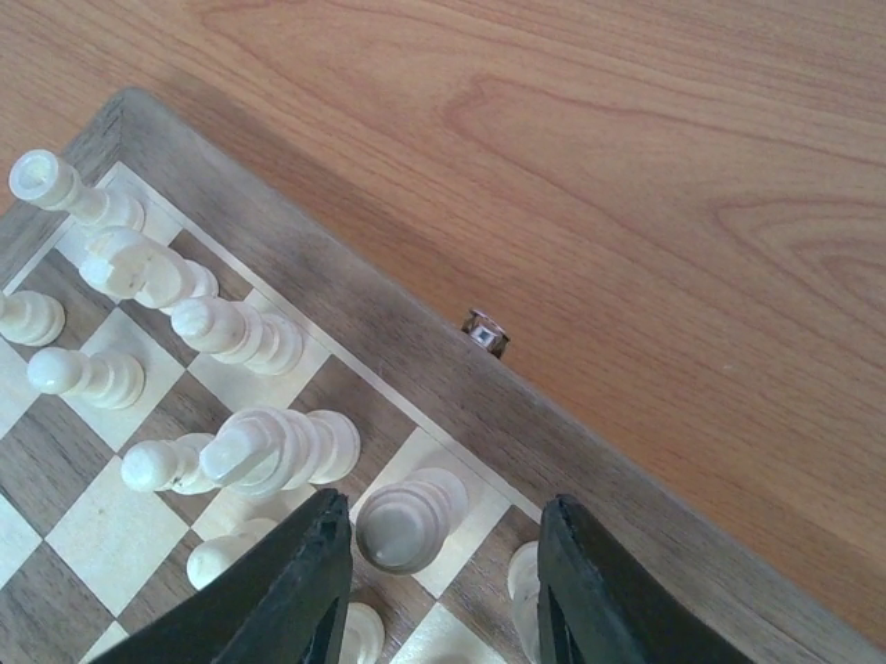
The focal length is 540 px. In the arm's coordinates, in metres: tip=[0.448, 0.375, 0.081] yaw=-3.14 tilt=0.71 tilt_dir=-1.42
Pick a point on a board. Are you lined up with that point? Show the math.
Board: at (346, 298)
Spot straight below the gripper: (457, 508)
Offset right in the picture: about -0.034 m
Offset up in the picture: about 0.052 m
Picture right, in the arm's axes = (cos(yaw), sin(yaw)) = (cos(-3.14), sin(-3.14)) = (-1.000, -0.002)
Picture up, in the arm's axes = (-sin(yaw), cos(yaw)) = (0.002, -1.000)
Move = offset right * picture right + offset up * picture up = -0.034 * (-1.000, -0.002) + 0.052 * (0.002, -1.000) = (0.034, -0.052) m
Goal = tip + move = (0.448, 0.375) + (0.034, -0.052) = (0.482, 0.323) m
Length of the move = sqrt(0.034^2 + (-0.052)^2) = 0.062 m
Lined up (within 0.02 m)? 0.062 >= 0.02, so no
